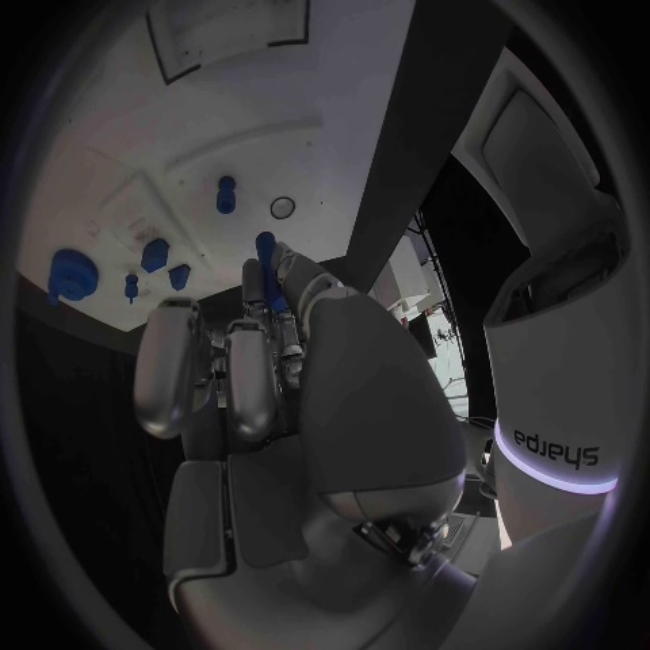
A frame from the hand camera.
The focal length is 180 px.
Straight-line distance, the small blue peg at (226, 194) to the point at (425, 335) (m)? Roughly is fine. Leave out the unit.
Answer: 1.81
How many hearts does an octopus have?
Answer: An octopus has three hearts.
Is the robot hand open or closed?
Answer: It's partly closed, with its thumb and a finger pinching a blue object.
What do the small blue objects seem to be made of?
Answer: They seem to be made of plastic.
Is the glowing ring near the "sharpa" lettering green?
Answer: No, it's pale purple.
